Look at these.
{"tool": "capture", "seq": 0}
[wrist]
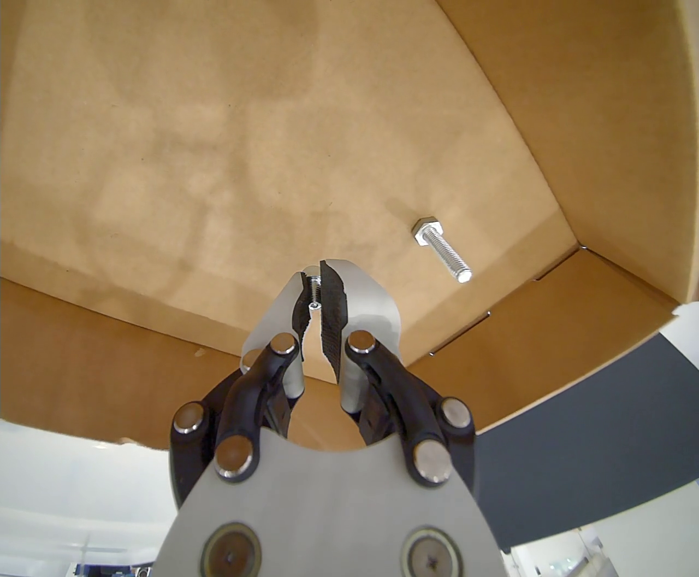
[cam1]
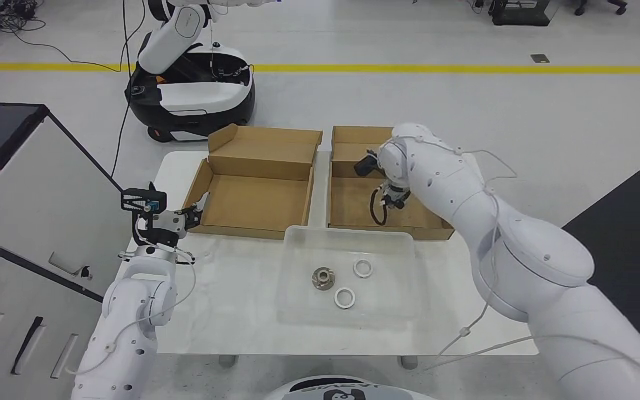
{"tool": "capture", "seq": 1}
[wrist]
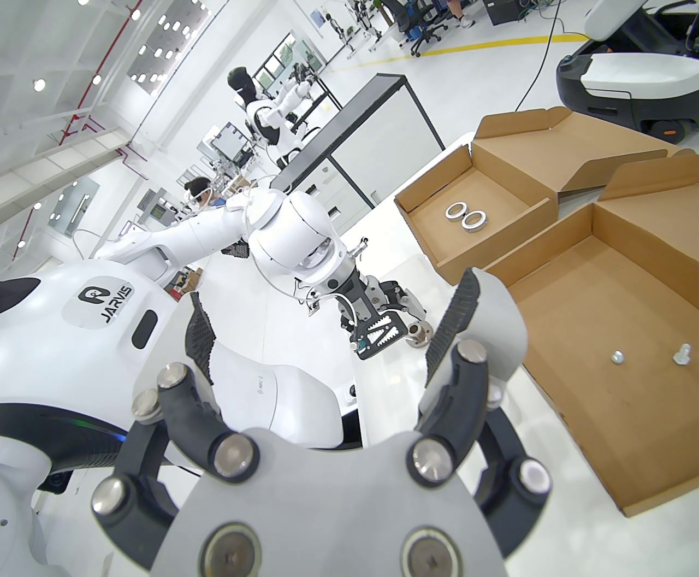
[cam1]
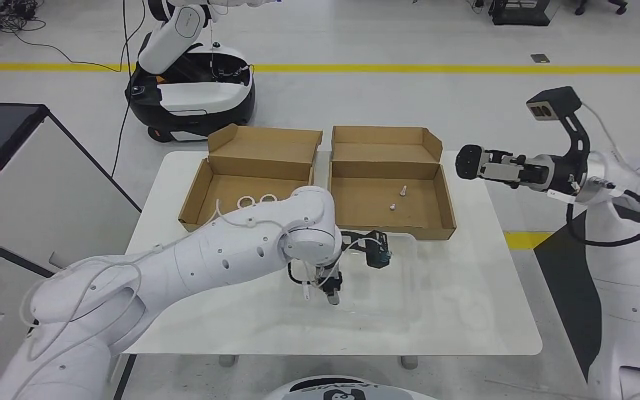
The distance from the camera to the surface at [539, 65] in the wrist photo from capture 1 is 186 centimetres.
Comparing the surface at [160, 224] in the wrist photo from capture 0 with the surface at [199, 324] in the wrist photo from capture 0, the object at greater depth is the surface at [199, 324] in the wrist photo from capture 0.
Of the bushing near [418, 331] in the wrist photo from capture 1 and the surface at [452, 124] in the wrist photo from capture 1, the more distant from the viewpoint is the surface at [452, 124] in the wrist photo from capture 1.
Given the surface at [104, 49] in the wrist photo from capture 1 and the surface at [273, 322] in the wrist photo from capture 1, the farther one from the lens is the surface at [104, 49] in the wrist photo from capture 1.
